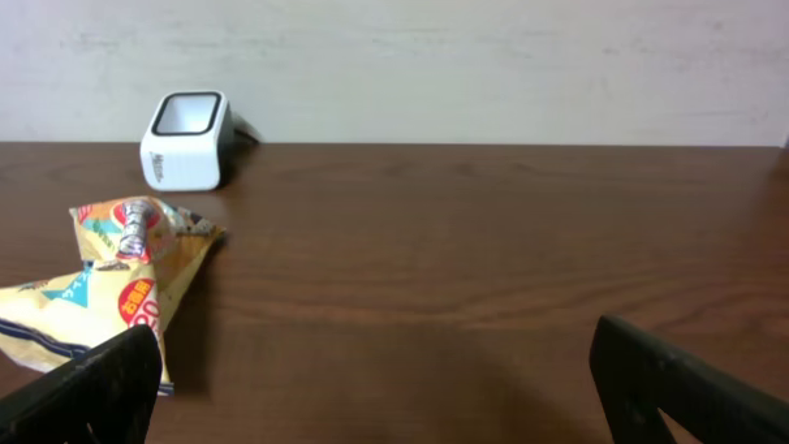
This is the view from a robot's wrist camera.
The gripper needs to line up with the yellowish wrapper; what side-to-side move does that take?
Left by 17.4 centimeters
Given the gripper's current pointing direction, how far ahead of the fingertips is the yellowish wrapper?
10.7 centimeters
